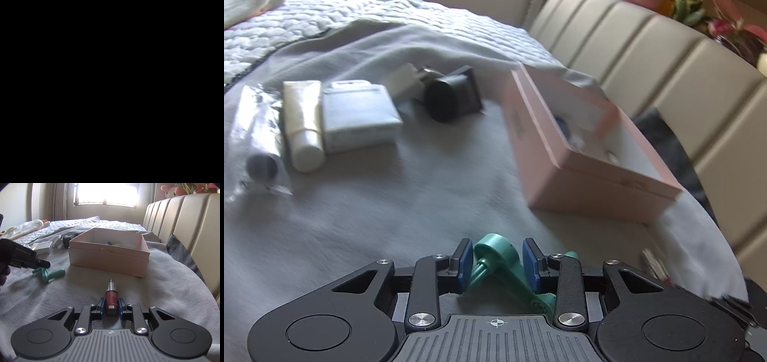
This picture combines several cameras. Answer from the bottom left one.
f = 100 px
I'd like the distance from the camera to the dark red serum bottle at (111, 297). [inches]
about 5.4 inches
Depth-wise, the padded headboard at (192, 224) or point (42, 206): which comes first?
the padded headboard at (192, 224)
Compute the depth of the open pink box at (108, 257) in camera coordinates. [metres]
about 0.234 metres
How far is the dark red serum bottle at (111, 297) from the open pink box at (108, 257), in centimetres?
about 12.0 centimetres
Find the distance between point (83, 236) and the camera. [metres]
about 0.305 metres
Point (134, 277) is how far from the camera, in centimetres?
about 24.9 centimetres
